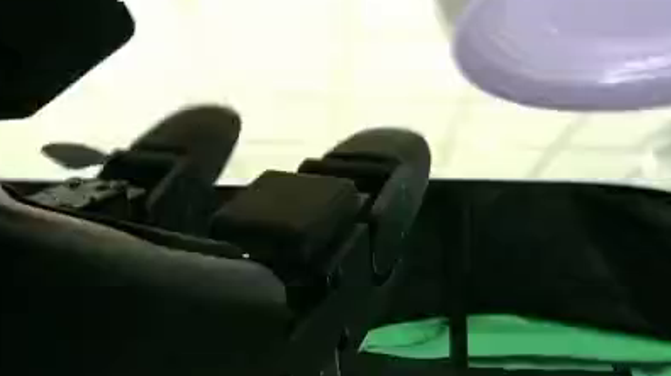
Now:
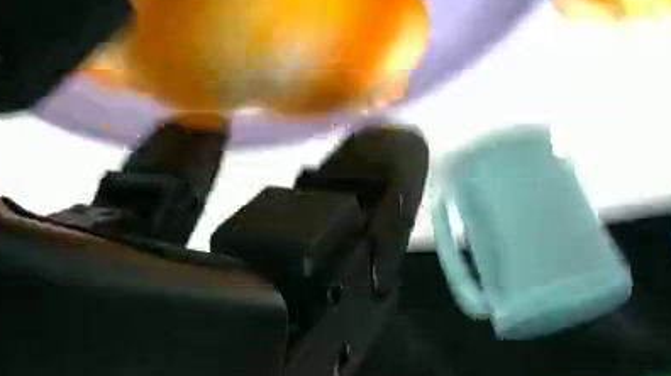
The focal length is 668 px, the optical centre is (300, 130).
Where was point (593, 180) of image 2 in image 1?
out of view
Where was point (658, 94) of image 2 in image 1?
out of view
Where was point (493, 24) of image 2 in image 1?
out of view
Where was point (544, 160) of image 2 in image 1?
out of view
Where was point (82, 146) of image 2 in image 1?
[445, 81]
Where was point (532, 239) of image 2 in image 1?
out of view
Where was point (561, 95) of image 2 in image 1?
out of view
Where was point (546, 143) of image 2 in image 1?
out of view
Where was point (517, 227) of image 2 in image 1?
out of view
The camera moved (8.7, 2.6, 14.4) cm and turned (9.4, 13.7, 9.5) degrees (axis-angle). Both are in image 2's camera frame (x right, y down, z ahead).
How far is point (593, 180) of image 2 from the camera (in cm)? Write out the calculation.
Match in image 1: out of view, so can't triangulate
Estimated depth: about 47.6 cm
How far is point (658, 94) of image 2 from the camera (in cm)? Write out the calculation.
Match in image 1: out of view, so can't triangulate
Estimated depth: about 37.6 cm
